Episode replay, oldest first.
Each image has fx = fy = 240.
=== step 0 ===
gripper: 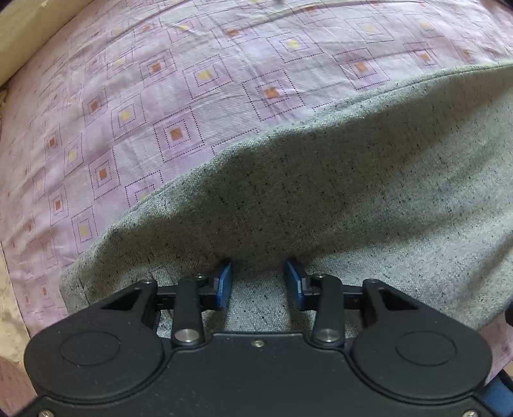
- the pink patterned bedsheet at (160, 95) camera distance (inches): 7.3
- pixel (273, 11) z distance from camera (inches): 7.1
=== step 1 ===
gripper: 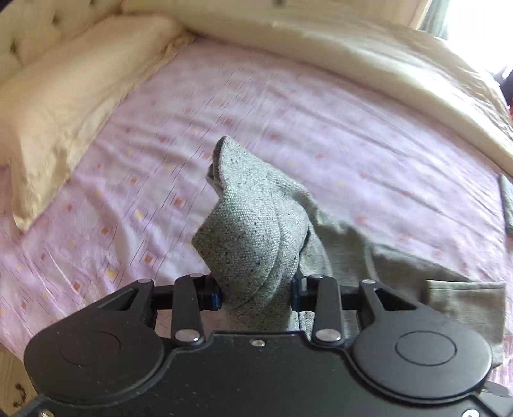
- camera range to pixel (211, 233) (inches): 4.0
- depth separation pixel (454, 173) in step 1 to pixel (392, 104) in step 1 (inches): 3.9
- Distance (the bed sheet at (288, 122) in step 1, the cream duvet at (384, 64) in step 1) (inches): 17.2
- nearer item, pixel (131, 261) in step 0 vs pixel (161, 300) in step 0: pixel (161, 300) in step 0
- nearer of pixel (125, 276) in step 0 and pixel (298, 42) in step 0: pixel (125, 276) in step 0
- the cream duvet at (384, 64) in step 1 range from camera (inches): 21.5
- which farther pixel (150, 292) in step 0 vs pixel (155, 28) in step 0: pixel (155, 28) in step 0
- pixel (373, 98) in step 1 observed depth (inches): 21.2
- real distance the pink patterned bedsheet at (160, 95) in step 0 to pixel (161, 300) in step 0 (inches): 7.0
